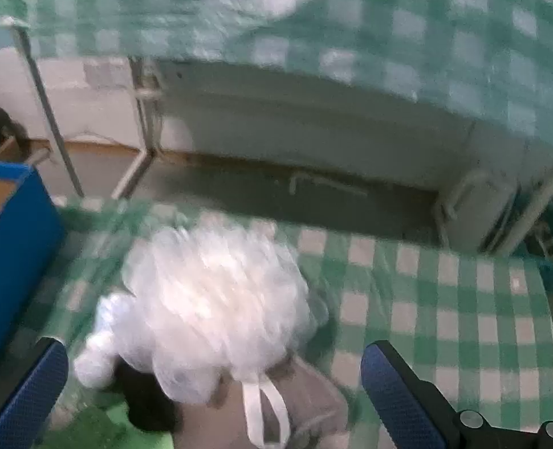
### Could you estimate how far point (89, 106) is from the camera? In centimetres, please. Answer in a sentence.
Point (89, 106) is at a depth of 92.7 centimetres.

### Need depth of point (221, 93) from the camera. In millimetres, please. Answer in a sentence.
In camera coordinates, point (221, 93) has a depth of 854 millimetres.

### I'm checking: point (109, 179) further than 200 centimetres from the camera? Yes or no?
No

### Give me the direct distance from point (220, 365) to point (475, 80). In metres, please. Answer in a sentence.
The actual distance between point (220, 365) and point (475, 80) is close to 0.391 metres.

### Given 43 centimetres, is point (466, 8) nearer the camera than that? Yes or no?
Yes

